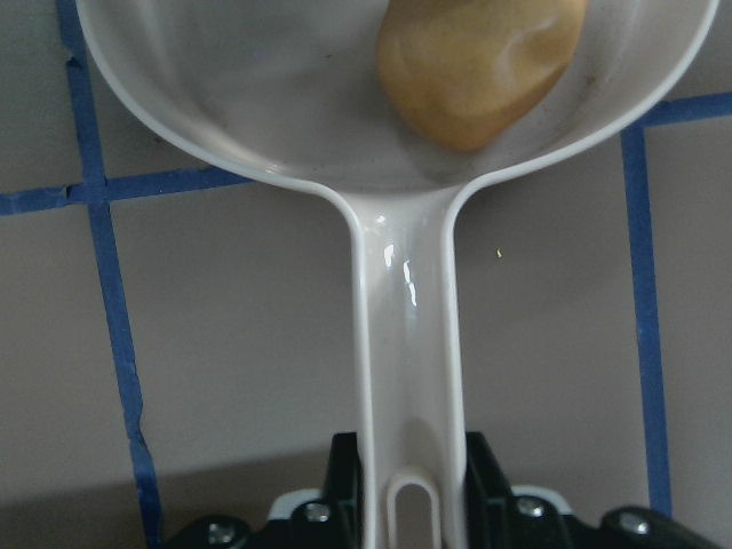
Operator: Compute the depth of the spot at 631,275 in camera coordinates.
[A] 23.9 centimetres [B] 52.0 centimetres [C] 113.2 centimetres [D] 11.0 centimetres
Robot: A
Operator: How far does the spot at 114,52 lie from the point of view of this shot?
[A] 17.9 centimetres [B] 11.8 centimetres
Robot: A
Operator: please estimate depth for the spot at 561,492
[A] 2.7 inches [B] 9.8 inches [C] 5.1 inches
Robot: B
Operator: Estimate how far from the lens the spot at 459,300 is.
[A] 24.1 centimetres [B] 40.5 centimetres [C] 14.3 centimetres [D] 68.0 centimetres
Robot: A
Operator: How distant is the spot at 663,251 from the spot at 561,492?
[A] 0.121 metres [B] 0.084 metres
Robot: A
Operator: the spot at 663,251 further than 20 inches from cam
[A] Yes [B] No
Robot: B
